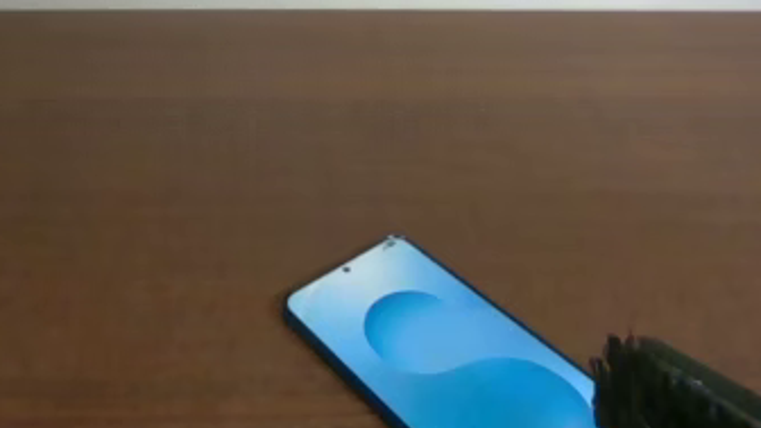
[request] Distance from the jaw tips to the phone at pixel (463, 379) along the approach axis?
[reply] 146 millimeters
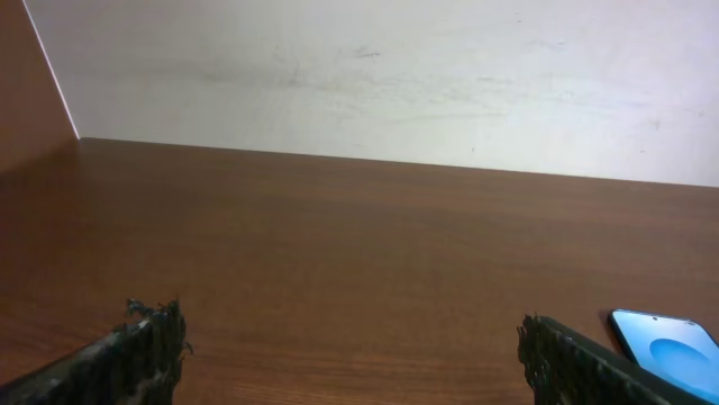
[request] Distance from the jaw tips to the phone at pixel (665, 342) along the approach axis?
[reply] 154 millimeters
